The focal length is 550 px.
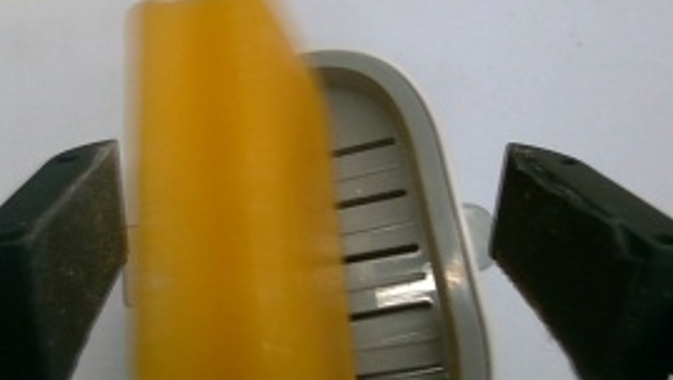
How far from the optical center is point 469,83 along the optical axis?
9.24 inches

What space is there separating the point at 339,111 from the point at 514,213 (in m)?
0.081

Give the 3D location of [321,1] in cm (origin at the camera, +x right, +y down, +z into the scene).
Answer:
(-0.7, -8.0, 23.1)

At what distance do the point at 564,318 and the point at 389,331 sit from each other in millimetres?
69

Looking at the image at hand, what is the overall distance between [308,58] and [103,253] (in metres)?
0.097

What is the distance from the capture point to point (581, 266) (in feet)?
0.285

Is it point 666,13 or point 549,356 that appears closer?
point 549,356

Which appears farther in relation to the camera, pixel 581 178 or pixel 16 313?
pixel 581 178

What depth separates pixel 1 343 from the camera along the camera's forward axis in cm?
6.9

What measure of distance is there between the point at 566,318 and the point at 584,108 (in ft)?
0.578

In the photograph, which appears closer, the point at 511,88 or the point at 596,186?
the point at 596,186

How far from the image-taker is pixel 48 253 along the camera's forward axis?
0.238ft

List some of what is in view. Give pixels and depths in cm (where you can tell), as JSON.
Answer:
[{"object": "orange-yellow bar", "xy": [238, 253]}, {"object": "grey slotted dish", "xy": [394, 266], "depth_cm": 15.9}]

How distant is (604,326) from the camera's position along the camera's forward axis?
0.270 ft

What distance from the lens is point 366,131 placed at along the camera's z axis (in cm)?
17.2

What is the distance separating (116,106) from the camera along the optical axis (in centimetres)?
19.4

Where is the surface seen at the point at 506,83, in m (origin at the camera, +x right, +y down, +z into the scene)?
(0.071, -0.045, 0.239)

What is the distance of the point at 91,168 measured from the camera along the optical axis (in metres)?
0.089
